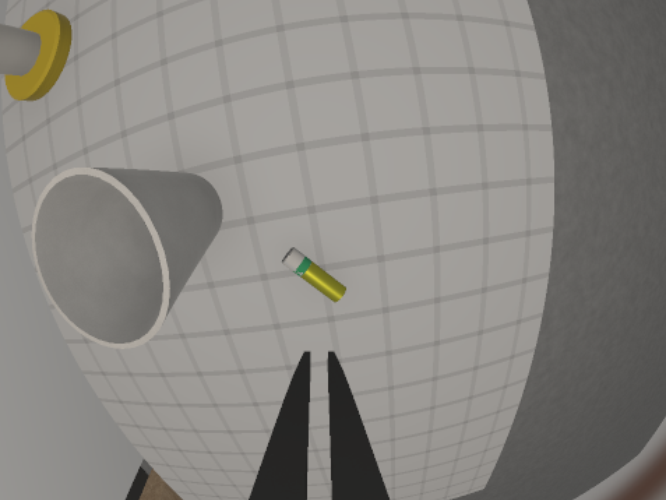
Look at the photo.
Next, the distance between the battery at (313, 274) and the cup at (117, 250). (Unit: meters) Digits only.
0.135
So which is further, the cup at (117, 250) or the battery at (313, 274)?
battery
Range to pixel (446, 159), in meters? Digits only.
0.206
